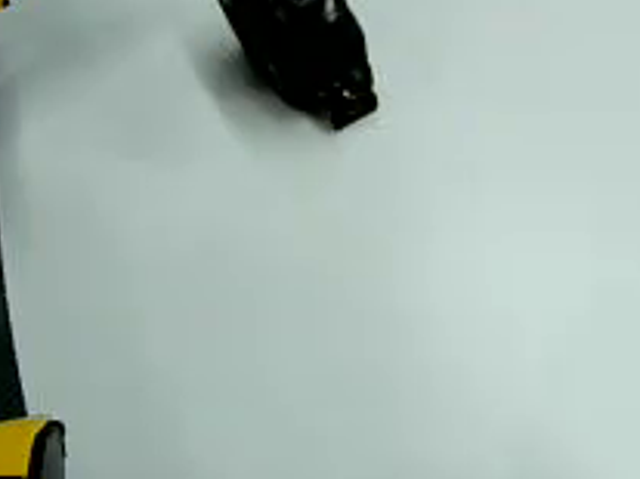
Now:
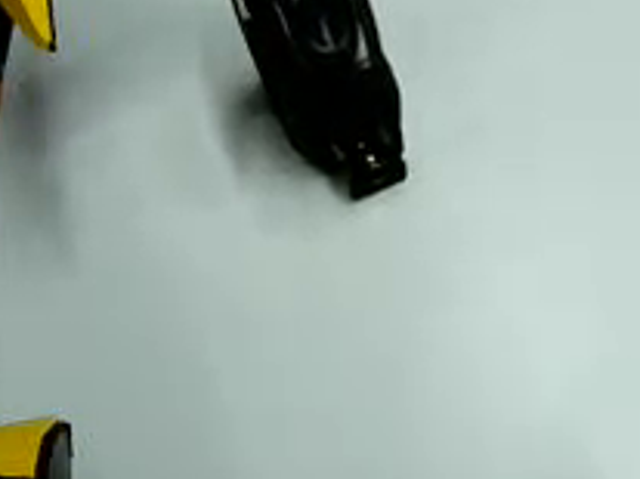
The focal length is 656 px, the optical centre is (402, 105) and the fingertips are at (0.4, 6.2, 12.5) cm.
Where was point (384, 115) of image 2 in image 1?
[354, 59]
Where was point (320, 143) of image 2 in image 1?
[299, 87]
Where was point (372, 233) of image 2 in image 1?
[350, 178]
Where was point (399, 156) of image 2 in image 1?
[370, 88]
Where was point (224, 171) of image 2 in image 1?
[216, 123]
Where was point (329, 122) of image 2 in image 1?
[307, 66]
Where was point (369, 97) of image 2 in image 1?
[338, 45]
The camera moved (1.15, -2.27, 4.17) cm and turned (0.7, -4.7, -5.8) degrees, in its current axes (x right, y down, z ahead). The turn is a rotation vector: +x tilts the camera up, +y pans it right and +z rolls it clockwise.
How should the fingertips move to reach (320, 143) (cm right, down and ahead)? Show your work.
Same point in image 1: (299, 87)
Lens distortion: small
With the camera's turn undone = (299, 87) rotated by (-0.7, 4.7, 5.8) degrees = (355, 88)
Disparity in y = 88 - 143 = -55 px
Pixels from centre = 88 - 105 = -17 px
Depth = (focal length * move down - pixels from centre * move ahead) / disparity = (656 * (-2.27) - (-17) * 4.17) / (-55) = (-1489.12 - (-70.89)) / (-55) = -1418.23 / (-55) = 25.8 cm
Right of the camera = (x - centre x) * depth / focal length = (320 - 402) * 25.8 / 656 = -3.2 cm
Down from the camera = (y - centre y) * depth / focal length = (143 - 105) * 25.8 / 656 = 1.5 cm
Offset = (right, down, depth) - fingertips = (-3.2, 1.5, 25.8) - (0.4, 6.2, 12.5) = (-3.6, -4.7, 13.3) cm
Would the fingertips close on that exact spot? no
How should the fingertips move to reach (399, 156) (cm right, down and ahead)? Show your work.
Same point in image 1: (370, 88)
Lens distortion: small
With the camera's turn undone = (370, 88) rotated by (-0.7, 4.7, 5.8) degrees = (425, 96)
Disparity in y = 96 - 156 = -60 px
Pixels from centre = 96 - 105 = -9 px
Depth = (focal length * move down - pixels from centre * move ahead) / disparity = (656 * (-2.27) - (-9) * 4.17) / (-60) = (-1489.12 - (-37.53)) / (-60) = -1451.59 / (-60) = 24.2 cm
Right of the camera = (x - centre x) * depth / focal length = (399 - 402) * 24.2 / 656 = -0.1 cm
Down from the camera = (y - centre y) * depth / focal length = (156 - 105) * 24.2 / 656 = 1.9 cm
Offset = (right, down, depth) - fingertips = (-0.1, 1.9, 24.2) - (0.4, 6.2, 12.5) = (-0.5, -4.3, 11.7) cm
Would the fingertips close on that exact spot? no
